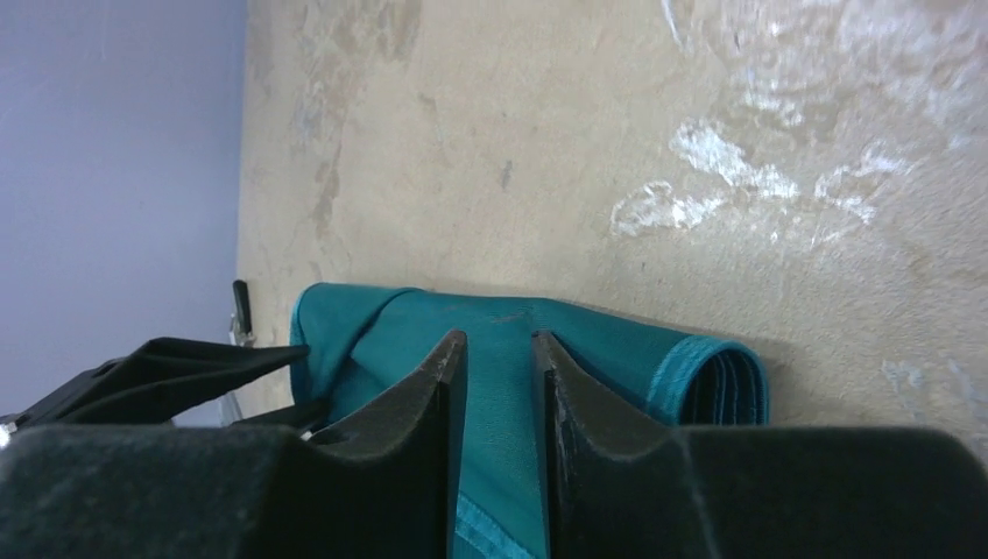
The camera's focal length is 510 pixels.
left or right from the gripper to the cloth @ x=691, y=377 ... right
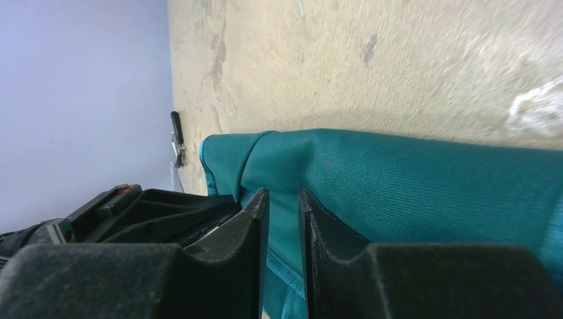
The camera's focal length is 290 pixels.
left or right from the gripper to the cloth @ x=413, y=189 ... right
